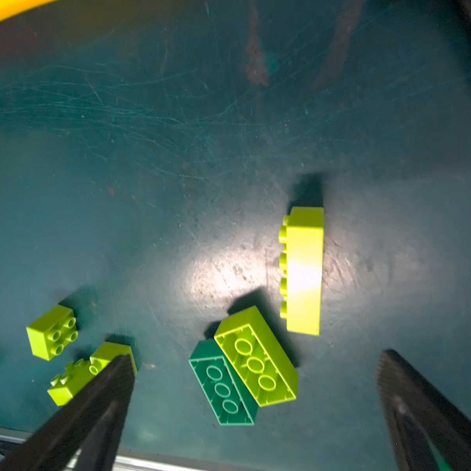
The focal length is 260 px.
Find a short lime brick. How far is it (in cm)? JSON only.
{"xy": [245, 337], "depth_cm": 18.4}
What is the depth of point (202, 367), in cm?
20.8
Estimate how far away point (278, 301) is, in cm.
19.3
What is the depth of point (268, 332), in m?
0.192
